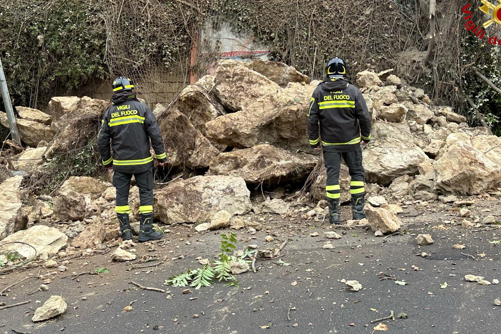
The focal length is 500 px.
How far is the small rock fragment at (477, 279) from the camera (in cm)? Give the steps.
Opposite edges: (464, 276), (490, 282)
Physical size ≈ 20.7 cm
Apparent size = √((490 − 464)² + (282 − 276)²) = 27 px
Distance = focal length × physical size ÷ apparent size = 500 × 20.7 ÷ 27 = 383.3 cm
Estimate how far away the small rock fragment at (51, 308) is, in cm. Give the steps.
Opposite edges: (33, 321), (62, 297)
Physical size ≈ 28.3 cm
Apparent size = √((62 − 33)² + (321 − 297)²) = 38 px
Distance = focal length × physical size ÷ apparent size = 500 × 28.3 ÷ 38 = 372.4 cm
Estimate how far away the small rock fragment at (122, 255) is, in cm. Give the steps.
Opposite edges: (110, 256), (136, 256)
Physical size ≈ 26.1 cm
Apparent size = 136 − 110 = 26 px
Distance = focal length × physical size ÷ apparent size = 500 × 26.1 ÷ 26 = 501.9 cm
